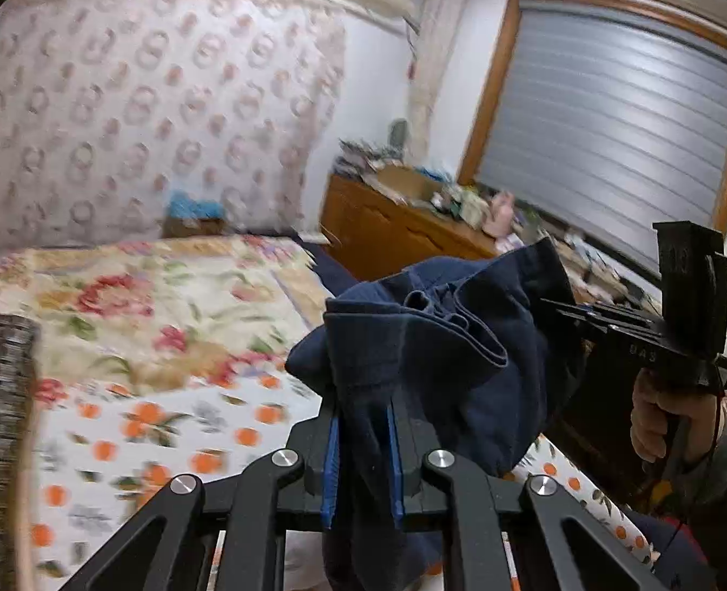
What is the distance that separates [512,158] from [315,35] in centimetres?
137.6

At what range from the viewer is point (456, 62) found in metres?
1.717

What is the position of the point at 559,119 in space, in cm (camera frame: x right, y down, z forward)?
(102.8, -94.7, 136.9)

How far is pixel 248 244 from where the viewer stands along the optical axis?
129.1cm

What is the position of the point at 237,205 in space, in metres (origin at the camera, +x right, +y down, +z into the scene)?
(-0.756, -0.545, 1.862)

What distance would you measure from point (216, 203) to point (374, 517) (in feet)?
6.459

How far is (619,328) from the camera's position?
0.653 feet

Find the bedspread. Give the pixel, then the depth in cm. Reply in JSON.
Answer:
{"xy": [156, 425], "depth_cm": 23.9}

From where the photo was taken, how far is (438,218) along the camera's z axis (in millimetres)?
1634

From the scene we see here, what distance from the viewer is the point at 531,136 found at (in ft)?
4.996

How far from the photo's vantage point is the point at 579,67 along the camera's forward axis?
118.1cm

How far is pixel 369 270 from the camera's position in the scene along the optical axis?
6.412ft

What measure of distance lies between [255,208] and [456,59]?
162.4cm

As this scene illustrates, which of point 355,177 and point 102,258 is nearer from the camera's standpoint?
point 102,258

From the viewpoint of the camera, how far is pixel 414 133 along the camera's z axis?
194.5 centimetres

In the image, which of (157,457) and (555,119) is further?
(555,119)

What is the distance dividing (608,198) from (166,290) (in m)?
1.866

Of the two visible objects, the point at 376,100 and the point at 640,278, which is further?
the point at 376,100
